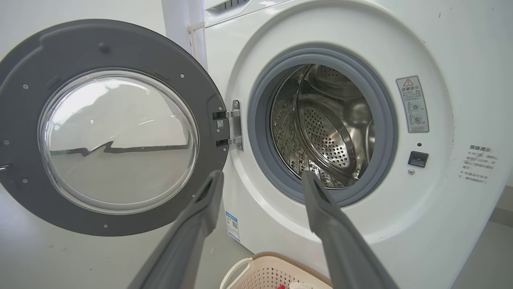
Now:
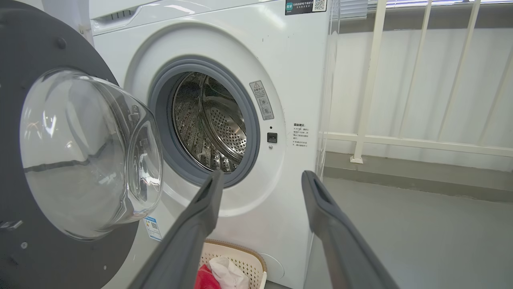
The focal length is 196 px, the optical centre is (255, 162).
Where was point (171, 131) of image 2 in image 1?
[267, 131]
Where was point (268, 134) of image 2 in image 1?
[413, 153]
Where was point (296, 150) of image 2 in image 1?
[464, 186]
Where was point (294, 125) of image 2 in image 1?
[470, 148]
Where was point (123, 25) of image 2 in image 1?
[237, 12]
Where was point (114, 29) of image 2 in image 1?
[227, 18]
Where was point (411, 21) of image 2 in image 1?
out of view
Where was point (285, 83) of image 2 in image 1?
[470, 82]
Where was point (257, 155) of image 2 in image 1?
[385, 178]
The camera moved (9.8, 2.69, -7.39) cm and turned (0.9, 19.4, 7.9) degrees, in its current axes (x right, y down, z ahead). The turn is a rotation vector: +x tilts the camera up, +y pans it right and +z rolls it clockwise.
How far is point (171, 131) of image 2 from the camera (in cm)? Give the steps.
In image 1: (267, 131)
Lens distortion: small
Without the rotation = (267, 131) rotated by (-0.9, -19.4, -7.9) degrees = (195, 136)
Shift in x = 195 − 171 = 24 px
Pixels from centre = 195 − 255 = -60 px
Depth = (focal length × move right − pixels from centre × move ahead) ÷ shift = (196 × 9.8 − (-60) × (-7.39)) ÷ 24 = (1920.8 − 443.4) ÷ 24 = 1477.4 ÷ 24 = 61.6 cm
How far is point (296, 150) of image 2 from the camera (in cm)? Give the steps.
In image 1: (464, 186)
Lens distortion: too large to triangulate
Estimated depth ≈ 40.2 cm
